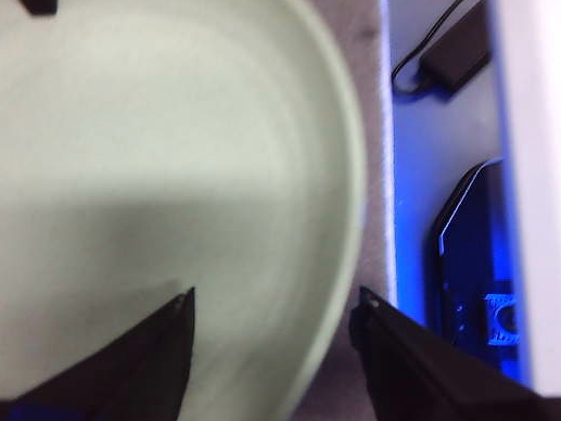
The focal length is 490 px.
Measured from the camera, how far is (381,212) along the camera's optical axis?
220 mm

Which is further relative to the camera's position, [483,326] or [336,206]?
[483,326]

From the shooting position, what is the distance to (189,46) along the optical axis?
20.8cm

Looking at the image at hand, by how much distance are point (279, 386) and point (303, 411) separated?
0.174ft

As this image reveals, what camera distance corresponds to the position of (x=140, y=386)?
0.300 ft

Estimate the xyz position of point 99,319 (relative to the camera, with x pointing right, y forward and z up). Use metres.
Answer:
(-0.071, 0.195, -0.043)

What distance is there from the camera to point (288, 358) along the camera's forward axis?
0.553ft

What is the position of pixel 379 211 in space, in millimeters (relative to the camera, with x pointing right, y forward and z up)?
(44, 220, 0)

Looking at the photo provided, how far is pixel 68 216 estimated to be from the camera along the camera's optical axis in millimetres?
205

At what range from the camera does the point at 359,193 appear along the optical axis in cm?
17.5

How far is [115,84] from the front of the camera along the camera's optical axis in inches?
8.29

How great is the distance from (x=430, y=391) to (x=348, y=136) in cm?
10.9

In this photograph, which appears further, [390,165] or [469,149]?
[469,149]

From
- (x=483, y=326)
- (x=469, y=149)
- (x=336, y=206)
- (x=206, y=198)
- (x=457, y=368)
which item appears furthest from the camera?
(x=469, y=149)

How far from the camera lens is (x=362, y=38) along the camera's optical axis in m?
0.241

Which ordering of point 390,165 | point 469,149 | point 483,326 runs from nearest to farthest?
point 390,165, point 483,326, point 469,149

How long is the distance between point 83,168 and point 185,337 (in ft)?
0.392

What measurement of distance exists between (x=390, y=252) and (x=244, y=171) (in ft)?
0.240

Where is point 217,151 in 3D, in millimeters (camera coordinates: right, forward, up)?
(-26, 201, 24)

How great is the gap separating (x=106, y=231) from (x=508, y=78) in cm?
18.3

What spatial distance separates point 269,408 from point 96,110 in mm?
140

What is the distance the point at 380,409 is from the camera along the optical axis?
0.114m
